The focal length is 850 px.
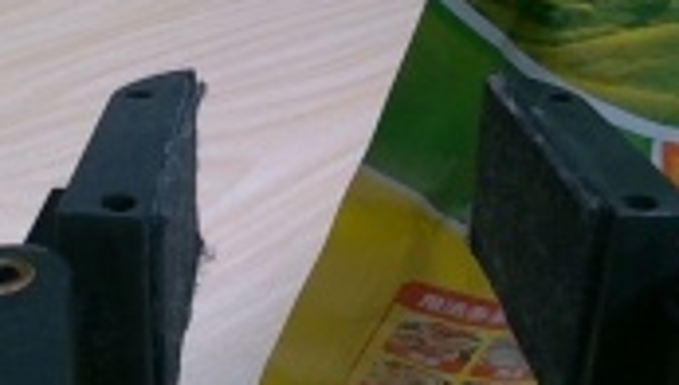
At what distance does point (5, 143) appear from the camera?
0.869ft

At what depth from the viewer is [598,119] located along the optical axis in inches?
3.66

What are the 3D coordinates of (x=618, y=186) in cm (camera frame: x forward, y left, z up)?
(8.0, -2.5, 0.1)

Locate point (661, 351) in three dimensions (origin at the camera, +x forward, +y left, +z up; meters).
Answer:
(0.081, -0.029, -0.014)

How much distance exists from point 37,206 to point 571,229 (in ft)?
0.66

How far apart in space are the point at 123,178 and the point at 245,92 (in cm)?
24.4

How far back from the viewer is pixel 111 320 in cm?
8.1

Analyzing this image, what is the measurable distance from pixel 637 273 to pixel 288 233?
0.20 metres

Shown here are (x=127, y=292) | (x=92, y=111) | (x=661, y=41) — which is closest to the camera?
(x=127, y=292)

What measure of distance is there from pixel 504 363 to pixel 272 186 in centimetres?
14.9

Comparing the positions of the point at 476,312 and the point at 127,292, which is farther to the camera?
the point at 476,312

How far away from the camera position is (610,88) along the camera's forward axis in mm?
121

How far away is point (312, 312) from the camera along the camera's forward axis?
0.15 metres

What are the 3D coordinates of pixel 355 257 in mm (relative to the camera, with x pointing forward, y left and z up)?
(140, -2, -10)

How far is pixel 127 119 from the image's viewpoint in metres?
0.10

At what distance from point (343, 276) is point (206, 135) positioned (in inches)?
6.50

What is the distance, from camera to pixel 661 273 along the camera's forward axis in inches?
3.09

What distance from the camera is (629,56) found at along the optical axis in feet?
0.40

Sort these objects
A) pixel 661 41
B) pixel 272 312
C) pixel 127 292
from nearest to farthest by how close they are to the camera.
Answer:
pixel 127 292
pixel 661 41
pixel 272 312

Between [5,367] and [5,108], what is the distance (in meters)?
0.23

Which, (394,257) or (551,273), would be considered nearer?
(551,273)

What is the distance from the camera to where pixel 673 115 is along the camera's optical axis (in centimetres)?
12.9
